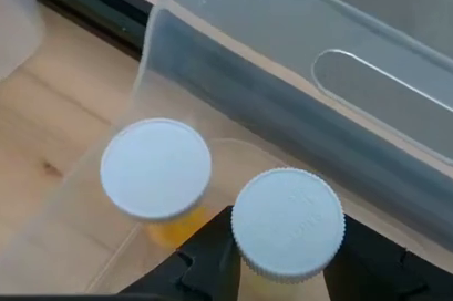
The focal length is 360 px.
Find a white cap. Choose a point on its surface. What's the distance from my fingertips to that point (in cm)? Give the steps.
Where the fingertips would meet: at (286, 219), depth ≈ 10.9 cm
White cap: at (155, 165), depth ≈ 8.0 cm
Forward = object depth - fingertip depth = 8.0 - 10.9 = -2.9 cm
Right of the fingertips ≈ -3.2 cm
Down from the fingertips ≈ -1.7 cm
Distance = sqrt(forward^2 + right^2 + down^2) = sqrt((-2.9)^2 + (-3.2)^2 + (-1.7)^2) = 4.6 cm
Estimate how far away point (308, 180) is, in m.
0.086
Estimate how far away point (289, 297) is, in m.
0.142
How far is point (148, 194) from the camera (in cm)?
7.7
